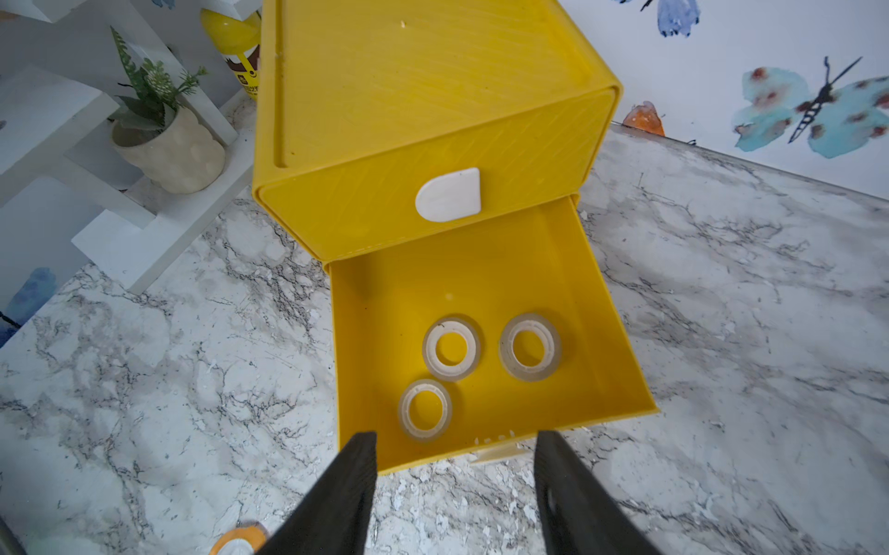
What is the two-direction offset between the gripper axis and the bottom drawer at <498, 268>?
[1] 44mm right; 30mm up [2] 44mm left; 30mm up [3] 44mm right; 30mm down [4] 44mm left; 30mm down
3
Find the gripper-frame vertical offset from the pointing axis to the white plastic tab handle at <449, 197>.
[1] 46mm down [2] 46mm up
2
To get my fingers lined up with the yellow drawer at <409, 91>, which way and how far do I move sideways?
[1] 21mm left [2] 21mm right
1
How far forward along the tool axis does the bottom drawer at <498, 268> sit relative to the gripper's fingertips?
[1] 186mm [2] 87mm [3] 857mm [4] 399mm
1
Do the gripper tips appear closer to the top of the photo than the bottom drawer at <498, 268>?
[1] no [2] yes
1
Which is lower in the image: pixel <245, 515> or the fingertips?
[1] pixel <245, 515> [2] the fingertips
1
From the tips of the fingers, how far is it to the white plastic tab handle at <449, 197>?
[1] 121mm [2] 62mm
1
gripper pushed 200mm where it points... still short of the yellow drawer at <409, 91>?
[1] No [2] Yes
1
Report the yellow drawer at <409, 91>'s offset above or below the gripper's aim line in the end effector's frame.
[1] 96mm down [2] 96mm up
2
